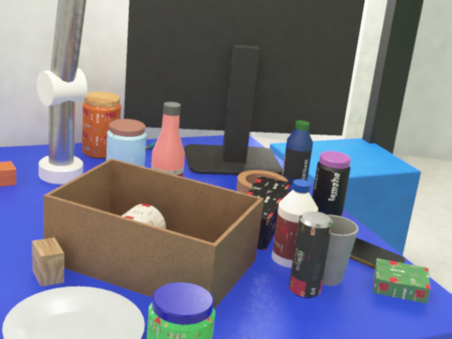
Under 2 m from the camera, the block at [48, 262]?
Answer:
yep
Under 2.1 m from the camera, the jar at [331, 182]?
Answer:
yep
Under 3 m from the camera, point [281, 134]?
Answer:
nope
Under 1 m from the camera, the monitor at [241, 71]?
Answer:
nope
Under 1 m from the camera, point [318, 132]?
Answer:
nope
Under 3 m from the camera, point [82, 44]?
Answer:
yep
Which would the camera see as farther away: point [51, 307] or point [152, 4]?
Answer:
point [152, 4]
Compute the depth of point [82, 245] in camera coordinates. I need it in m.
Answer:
1.10 m
